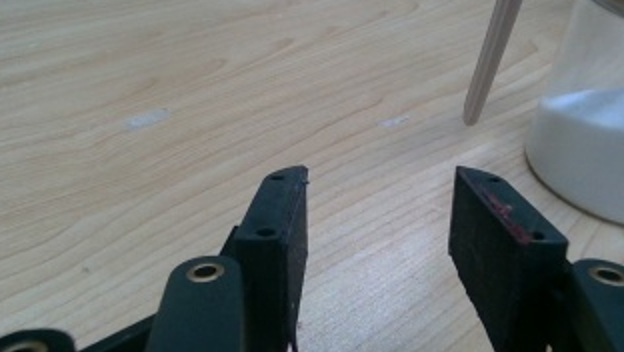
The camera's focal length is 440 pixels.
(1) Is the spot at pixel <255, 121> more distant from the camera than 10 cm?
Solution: yep
